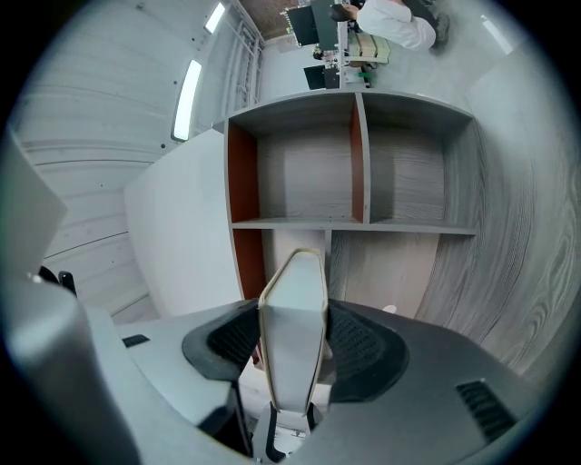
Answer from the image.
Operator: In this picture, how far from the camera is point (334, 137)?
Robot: About 0.302 meters.
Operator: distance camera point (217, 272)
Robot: Around 0.531 meters.
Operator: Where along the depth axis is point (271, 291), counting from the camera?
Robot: Looks like 0.102 meters.
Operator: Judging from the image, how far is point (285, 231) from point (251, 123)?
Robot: 0.298 meters or so.
